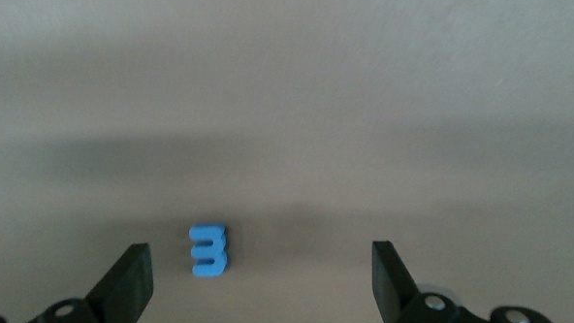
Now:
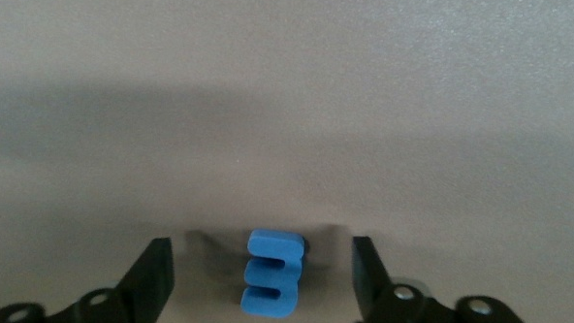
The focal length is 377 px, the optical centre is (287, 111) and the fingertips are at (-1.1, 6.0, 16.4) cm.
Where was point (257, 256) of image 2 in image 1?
[196, 239]
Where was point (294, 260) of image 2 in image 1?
[219, 239]
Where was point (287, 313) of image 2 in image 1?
[219, 272]
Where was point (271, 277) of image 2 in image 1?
[207, 252]
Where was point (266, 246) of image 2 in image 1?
[200, 233]
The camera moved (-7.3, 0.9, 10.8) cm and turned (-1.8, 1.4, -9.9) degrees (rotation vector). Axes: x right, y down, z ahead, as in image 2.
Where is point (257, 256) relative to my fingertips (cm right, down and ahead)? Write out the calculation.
Match in image 1: (196, 239)
Lens distortion: small
Without the rotation = (196, 239) rotated by (1.8, -1.4, 9.9) degrees = (167, 209)
Parallax in x = 167 - 257 = -90 px
Pixels from centre = 167 - 287 = -120 px
Depth = (focal length * move right - pixels from centre * move ahead) / parallax = (377 * (-7.3) - (-120) * 10.8) / (-90) = (-2752.1 - (-1296)) / (-90) = -1456.1 / (-90) = 16.2 cm
Right of the camera = (x - centre x) * depth / focal length = (257 - 287) * 16.2 / 377 = -1.3 cm
Down from the camera = (y - centre y) * depth / focal length = (256 - 111) * 16.2 / 377 = 6.2 cm
Offset = (right, down, depth) - fingertips = (-1.3, 6.2, 16.2) - (-1.1, 6.0, 16.4) = (-0.2, 0.2, -0.2) cm
Would closing now pinch that exact spot? yes
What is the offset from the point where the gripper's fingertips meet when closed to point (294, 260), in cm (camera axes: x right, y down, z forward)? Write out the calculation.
Match in image 1: (219, 239)
Lens distortion: small
Without the rotation = (219, 239) rotated by (1.8, -1.4, 9.9) degrees = (190, 212)
Parallax in x = 190 - 294 = -104 px
Pixels from centre = 190 - 287 = -97 px
Depth = (focal length * move right - pixels from centre * move ahead) / parallax = (377 * (-7.3) - (-97) * 10.8) / (-104) = (-2752.1 - (-1047.6)) / (-104) = -1704.5 / (-104) = 16.4 cm
Right of the camera = (x - centre x) * depth / focal length = (294 - 287) * 16.4 / 377 = 0.3 cm
Down from the camera = (y - centre y) * depth / focal length = (260 - 111) * 16.4 / 377 = 6.5 cm
Offset = (right, down, depth) - fingertips = (0.3, 6.5, 16.4) - (-1.1, 6.0, 16.4) = (1.4, 0.5, 0.0) cm
Would closing now pinch that exact spot? yes
